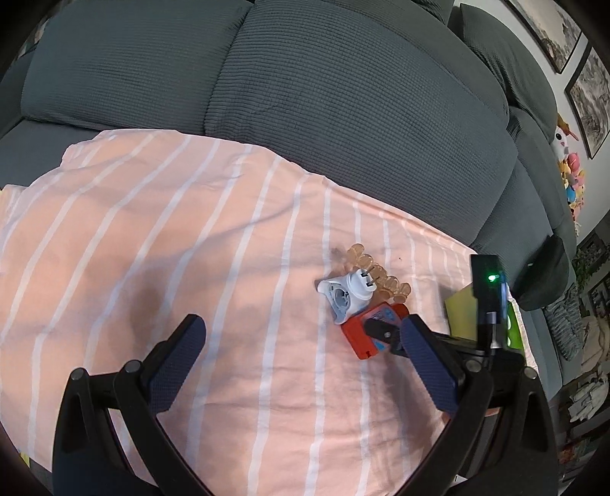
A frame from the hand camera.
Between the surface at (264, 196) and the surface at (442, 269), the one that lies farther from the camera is the surface at (442, 269).
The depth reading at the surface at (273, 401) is 6.7 in.
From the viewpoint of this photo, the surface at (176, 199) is 9.3 in away.
